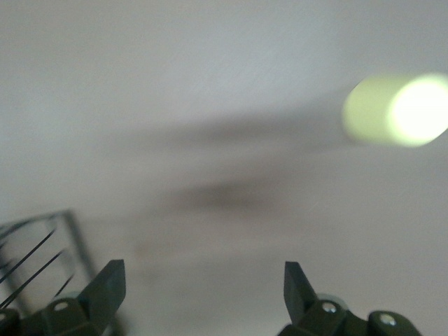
Tapping the cup near (395,110) on its left edge sends it which way, away from the centre or toward the centre of the image?
[A] toward the centre
[B] away from the centre
B
Which edge of the photo, right or left, is the cup near (395,110) farther from?
[A] right
[B] left
B
If the holder near (35,260) gets towed away from the middle of the image, which side goes last, right or left?
[A] right
[B] left
A
If you stood beside the camera facing the same way as the lens, which side is the holder near (35,260) on, left or right?
[A] left
[B] right
A
